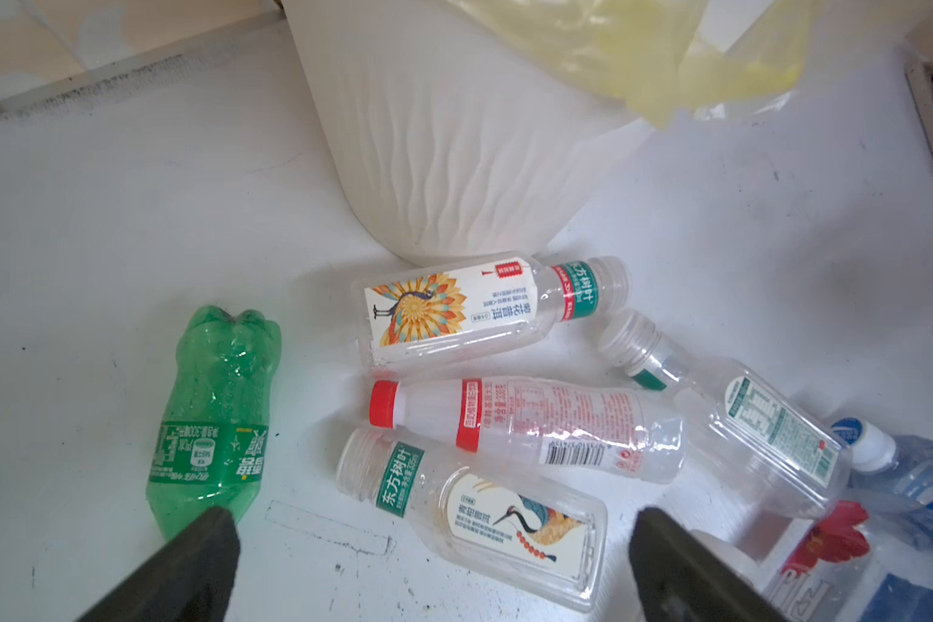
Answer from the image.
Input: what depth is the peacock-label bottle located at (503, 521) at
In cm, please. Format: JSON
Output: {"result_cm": 22.8}
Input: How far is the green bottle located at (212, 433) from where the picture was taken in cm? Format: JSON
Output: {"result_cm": 23.2}
